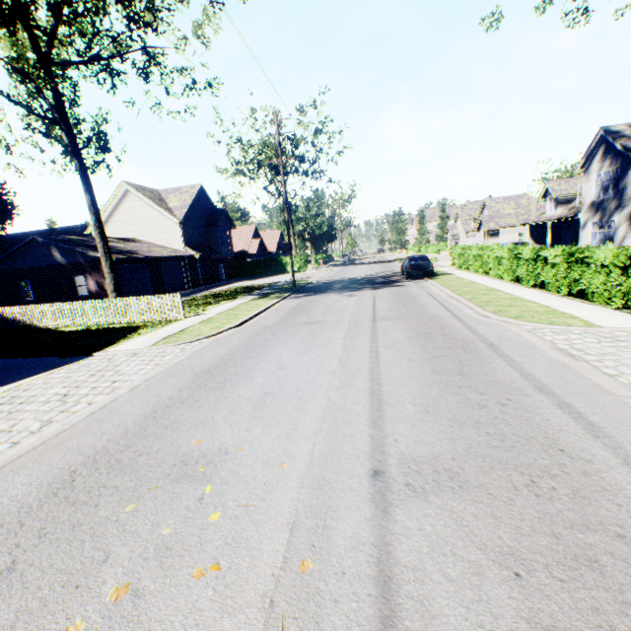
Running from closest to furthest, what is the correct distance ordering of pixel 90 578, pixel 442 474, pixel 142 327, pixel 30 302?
pixel 90 578
pixel 442 474
pixel 142 327
pixel 30 302

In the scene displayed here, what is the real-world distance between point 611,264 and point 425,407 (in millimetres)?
8836

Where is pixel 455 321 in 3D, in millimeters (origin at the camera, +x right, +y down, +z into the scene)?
(4374, 201, 9891)

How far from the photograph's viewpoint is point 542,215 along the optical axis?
3228 cm

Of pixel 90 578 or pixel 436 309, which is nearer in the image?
pixel 90 578

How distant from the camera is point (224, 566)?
2703 mm

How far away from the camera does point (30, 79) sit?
15.7 m

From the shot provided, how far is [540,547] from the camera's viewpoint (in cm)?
259

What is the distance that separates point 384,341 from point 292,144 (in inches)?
1368

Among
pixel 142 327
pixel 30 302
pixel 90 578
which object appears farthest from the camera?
pixel 30 302

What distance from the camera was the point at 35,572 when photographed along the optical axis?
2.81 metres

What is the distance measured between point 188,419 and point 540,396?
18.6 feet

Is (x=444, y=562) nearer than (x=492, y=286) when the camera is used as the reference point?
Yes

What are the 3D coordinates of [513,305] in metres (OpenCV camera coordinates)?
(6.88, -0.36, 10.98)

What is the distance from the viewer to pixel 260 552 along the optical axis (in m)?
2.80

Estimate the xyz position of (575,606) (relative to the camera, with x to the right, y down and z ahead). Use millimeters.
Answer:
(1782, 1998, 2164)

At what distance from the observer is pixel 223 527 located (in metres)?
3.09

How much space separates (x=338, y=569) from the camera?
2.58 metres

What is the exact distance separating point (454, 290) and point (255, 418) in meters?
13.1

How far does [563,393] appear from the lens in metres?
4.94

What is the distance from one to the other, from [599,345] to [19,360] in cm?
1634

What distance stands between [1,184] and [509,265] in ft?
205

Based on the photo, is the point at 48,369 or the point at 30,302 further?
the point at 30,302
